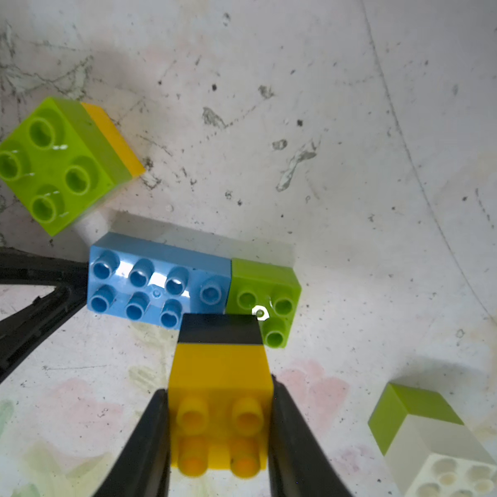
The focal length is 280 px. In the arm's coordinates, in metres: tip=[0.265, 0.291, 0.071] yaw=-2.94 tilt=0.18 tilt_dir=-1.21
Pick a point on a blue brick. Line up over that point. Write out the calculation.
Blue brick: pixel (153, 282)
Going straight down, the gripper lands at: (216, 404)
Gap right in the image ~ -0.029 m
Gap up in the image ~ 0.025 m
Image right, in the arm's axes = (cos(yaw), sin(yaw)) = (cos(-2.94), sin(-2.94)) = (-0.980, -0.200)
Image up, in the arm's axes = (-sin(yaw), cos(yaw)) = (0.200, -0.980)
Move = gap right * image right + gap up * image up = -0.029 * (-0.980, -0.200) + 0.025 * (0.200, -0.980) = (0.033, -0.019) m
Target = tip + move = (0.265, 0.291) + (0.033, -0.019) = (0.298, 0.272) m
Distance to move = sqrt(0.033**2 + (-0.019)**2) = 0.038 m
Lined up already (within 0.02 m)? 0.038 >= 0.02, so no
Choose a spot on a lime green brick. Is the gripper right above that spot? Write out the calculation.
Lime green brick: pixel (57, 162)
Going straight down, the gripper lands at: (216, 404)
Gap right in the image ~ -0.053 m
Gap up in the image ~ 0.074 m
Image right, in the arm's axes = (cos(yaw), sin(yaw)) = (cos(-2.94), sin(-2.94)) = (-0.980, -0.200)
Image up, in the arm's axes = (-sin(yaw), cos(yaw)) = (0.200, -0.980)
Move = gap right * image right + gap up * image up = -0.053 * (-0.980, -0.200) + 0.074 * (0.200, -0.980) = (0.067, -0.062) m
Target = tip + move = (0.265, 0.291) + (0.067, -0.062) = (0.332, 0.229) m
Distance to move = sqrt(0.067**2 + (-0.062)**2) = 0.091 m
Lined up (within 0.02 m)? 0.091 >= 0.02, so no
